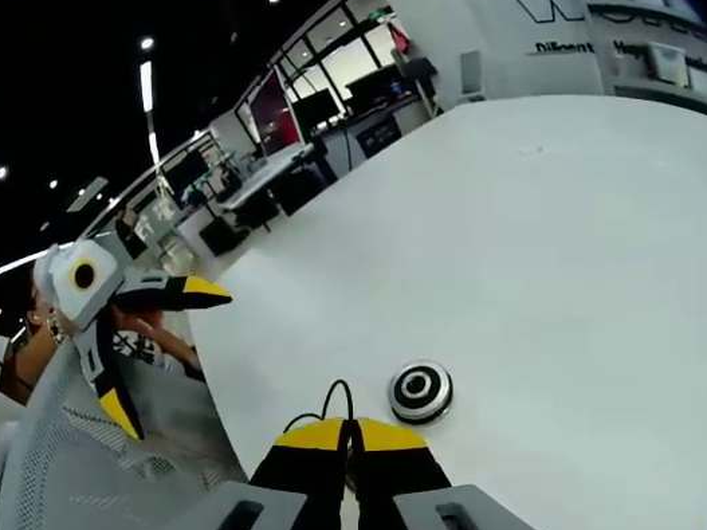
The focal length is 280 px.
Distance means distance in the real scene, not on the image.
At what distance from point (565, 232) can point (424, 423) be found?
8.85 inches

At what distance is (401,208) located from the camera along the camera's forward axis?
1.366 ft

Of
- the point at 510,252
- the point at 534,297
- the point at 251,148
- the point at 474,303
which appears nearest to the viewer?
the point at 534,297

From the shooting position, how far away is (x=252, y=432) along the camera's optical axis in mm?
209

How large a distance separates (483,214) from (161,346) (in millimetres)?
932

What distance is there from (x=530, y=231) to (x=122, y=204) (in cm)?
581.6

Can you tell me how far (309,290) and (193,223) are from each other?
11.328ft

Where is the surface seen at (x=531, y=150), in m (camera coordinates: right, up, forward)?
(0.307, 0.201, 0.392)

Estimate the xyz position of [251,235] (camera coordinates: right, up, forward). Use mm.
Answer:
(-1270, 376, 3379)

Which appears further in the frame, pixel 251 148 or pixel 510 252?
pixel 251 148

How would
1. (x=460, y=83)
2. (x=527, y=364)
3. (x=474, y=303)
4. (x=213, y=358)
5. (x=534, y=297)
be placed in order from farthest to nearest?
(x=460, y=83), (x=213, y=358), (x=474, y=303), (x=534, y=297), (x=527, y=364)

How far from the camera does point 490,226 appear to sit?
0.951 ft

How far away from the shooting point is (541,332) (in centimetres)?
16.8

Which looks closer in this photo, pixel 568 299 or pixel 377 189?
pixel 568 299

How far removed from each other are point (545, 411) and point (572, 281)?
0.115m

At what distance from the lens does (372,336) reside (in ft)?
0.803

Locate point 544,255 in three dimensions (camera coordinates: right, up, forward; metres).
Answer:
(0.176, 0.011, 0.220)

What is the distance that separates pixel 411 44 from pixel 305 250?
232.4cm

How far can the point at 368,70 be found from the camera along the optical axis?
2852 millimetres

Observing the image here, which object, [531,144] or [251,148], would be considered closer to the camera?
[531,144]

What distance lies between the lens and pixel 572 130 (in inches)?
15.61

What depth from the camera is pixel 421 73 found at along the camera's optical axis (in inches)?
74.24

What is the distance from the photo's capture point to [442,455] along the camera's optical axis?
13.7 centimetres
